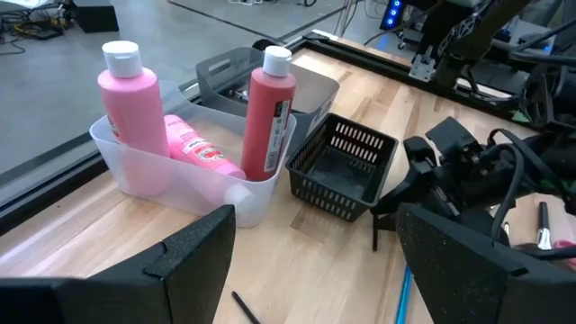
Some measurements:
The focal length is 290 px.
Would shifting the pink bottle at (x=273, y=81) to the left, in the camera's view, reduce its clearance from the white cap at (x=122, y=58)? Yes.
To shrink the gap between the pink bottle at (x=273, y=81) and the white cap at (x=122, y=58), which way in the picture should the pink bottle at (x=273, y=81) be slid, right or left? Left.
